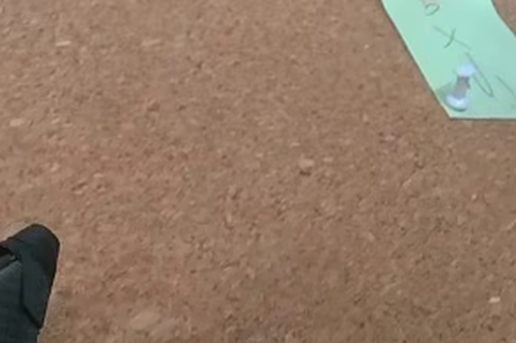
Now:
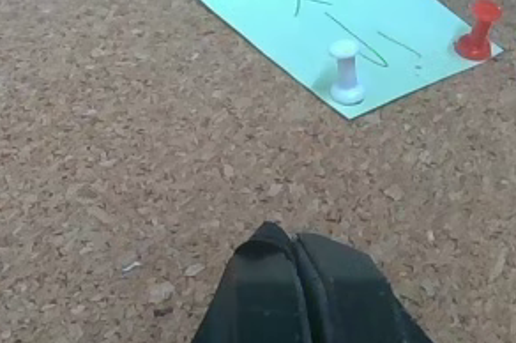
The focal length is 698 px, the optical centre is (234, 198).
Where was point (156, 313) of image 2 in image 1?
[301, 172]
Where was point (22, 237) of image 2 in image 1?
[237, 109]
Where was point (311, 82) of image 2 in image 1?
[436, 87]
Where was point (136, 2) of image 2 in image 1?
[339, 0]
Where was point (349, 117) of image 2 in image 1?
[451, 116]
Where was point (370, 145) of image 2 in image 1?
[458, 136]
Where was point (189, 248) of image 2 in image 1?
[329, 148]
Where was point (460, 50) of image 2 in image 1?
out of view
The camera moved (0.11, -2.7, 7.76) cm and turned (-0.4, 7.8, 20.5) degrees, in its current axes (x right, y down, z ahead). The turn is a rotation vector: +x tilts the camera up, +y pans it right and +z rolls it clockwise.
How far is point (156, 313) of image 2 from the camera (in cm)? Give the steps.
Same point in image 1: (301, 172)
Lens distortion: small
Corrected for the turn = (301, 172) rotated by (0.4, -7.8, -20.5) degrees = (194, 162)
Shift in y = 162 − 313 = -151 px
Pixels from centre = 162 − 198 = -36 px
Depth = (focal length × move down − pixels from centre × move ahead) / shift = (698 × (-2.7) − (-36) × 7.76) / (-151) = (-1884.6 − (-279.36)) / (-151) = -1605.24 / (-151) = 10.6 cm
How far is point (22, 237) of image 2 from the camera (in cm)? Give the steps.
Same point in image 1: (237, 109)
Lens distortion: small
Corrected for the turn = (237, 109) rotated by (0.4, -7.8, -20.5) degrees = (111, 125)
Shift in y = 125 − 237 = -112 px
Pixels from centre = 125 − 198 = -73 px
Depth = (focal length × move down − pixels from centre × move ahead) / shift = (698 × (-2.7) − (-73) × 7.76) / (-112) = (-1884.6 − (-566.48)) / (-112) = -1318.12 / (-112) = 11.8 cm
